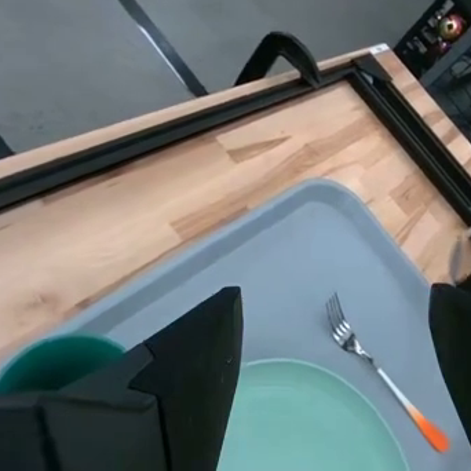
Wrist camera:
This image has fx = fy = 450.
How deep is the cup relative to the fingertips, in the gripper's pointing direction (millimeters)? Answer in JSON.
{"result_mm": 120}
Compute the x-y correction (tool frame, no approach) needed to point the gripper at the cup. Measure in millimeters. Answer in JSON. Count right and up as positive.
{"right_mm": -142, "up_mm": -102}
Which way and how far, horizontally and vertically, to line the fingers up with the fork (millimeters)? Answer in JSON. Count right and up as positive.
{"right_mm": 38, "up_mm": -209}
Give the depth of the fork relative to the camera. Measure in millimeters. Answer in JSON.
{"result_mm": 479}
